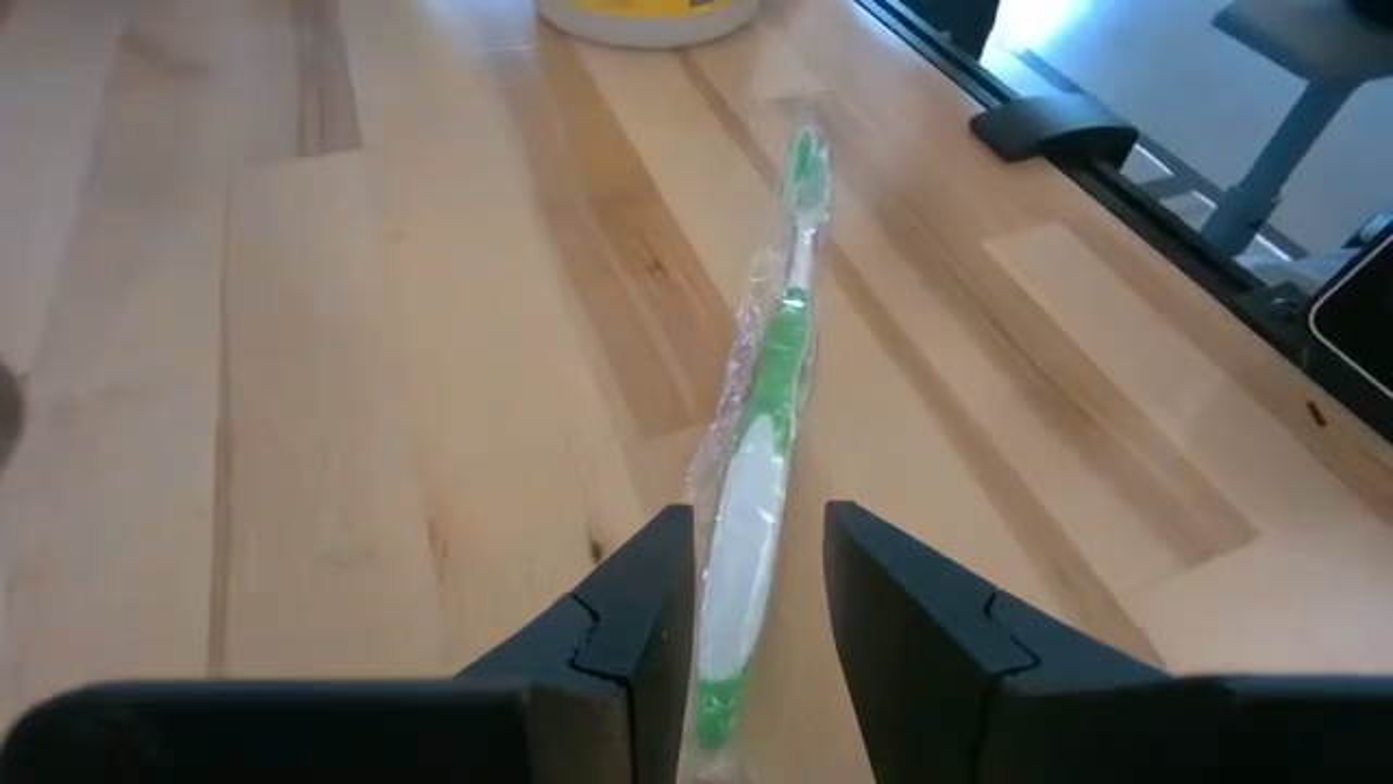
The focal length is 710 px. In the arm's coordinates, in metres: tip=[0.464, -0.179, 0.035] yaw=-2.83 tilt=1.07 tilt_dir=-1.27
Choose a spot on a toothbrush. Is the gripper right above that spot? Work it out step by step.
Toothbrush: at (756, 471)
Where the gripper would land: (748, 628)
Error right in the picture ≈ 0.003 m
Error up in the picture ≈ 0.037 m
Picture right, in the arm's axes = (cos(yaw), sin(yaw)) = (cos(-2.83), sin(-2.83)) = (-0.952, -0.307)
Picture up, in the arm's axes = (-sin(yaw), cos(yaw)) = (0.307, -0.952)
Move = error right · picture right + error up · picture up = 0.003 · (-0.952, -0.307) + 0.037 · (0.307, -0.952) = (0.009, -0.036) m
New position = tip + move = (0.464, -0.179) + (0.009, -0.036) = (0.473, -0.215) m
Length of the move = √(0.009² + (-0.036)²) = 0.037 m
Lined up (within 0.02 m)? 0.037 ≥ 0.02, so no
